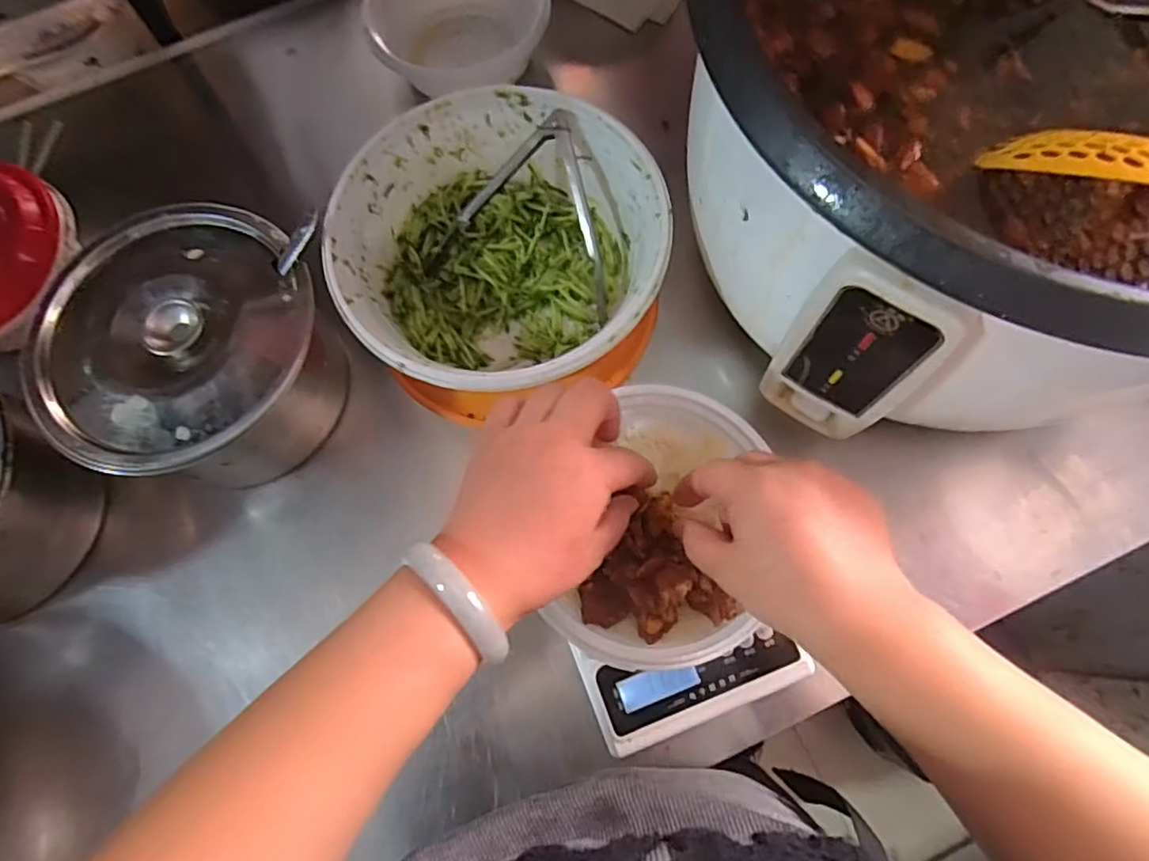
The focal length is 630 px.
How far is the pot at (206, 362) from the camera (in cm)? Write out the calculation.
Edges: (20, 358), (348, 358)
Physical size: about 24.6 cm
Apparent size = 348 - 20 = 328 px
Distance from the camera = focal length * physical size / apparent size = 630 * 24.6 / 328 = 47.2 cm
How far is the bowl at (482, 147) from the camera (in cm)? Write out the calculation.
Edges: (322, 239), (673, 239)
Physical size: about 27.1 cm
Apparent size = 673 - 322 = 351 px
Distance from the camera = focal length * physical size / apparent size = 630 * 27.1 / 351 = 48.6 cm
